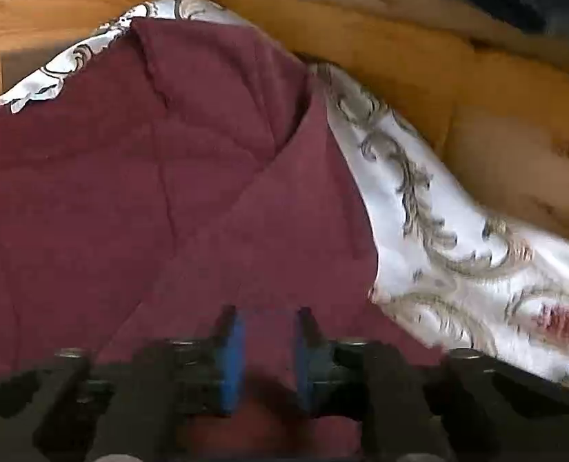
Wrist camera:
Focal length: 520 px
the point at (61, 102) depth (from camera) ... 381 mm
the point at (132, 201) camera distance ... 335 mm
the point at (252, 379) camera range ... 279 mm
